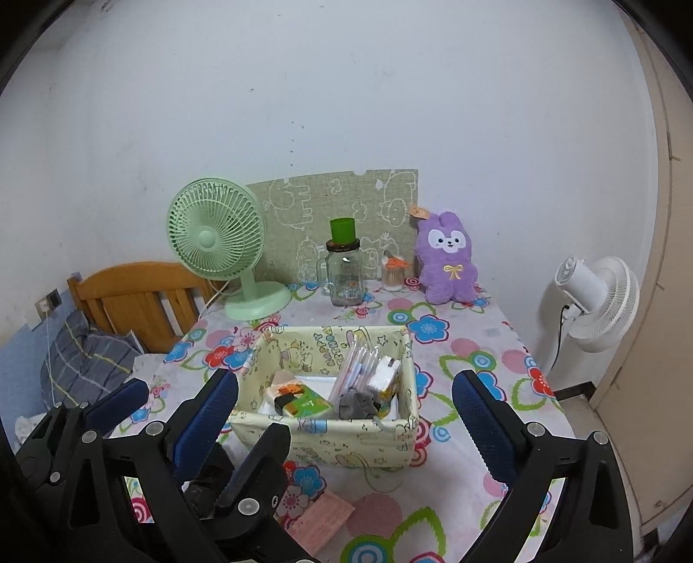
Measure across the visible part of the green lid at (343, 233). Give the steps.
Real size ≈ 5.4 cm
Endpoints: (342, 218), (344, 244)
Size in pixels = √((344 - 342)² + (244 - 218)²) = 26 px
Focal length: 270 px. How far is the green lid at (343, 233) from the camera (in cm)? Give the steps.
Depth = focal length · real size / size in pixels = 270 · 5.4 / 26 = 56.1 cm
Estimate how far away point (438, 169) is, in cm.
56.6
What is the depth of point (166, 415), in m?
0.33
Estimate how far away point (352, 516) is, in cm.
20.8
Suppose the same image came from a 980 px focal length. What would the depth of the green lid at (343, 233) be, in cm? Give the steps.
Depth = focal length · real size / size in pixels = 980 · 5.4 / 26 = 203.5 cm
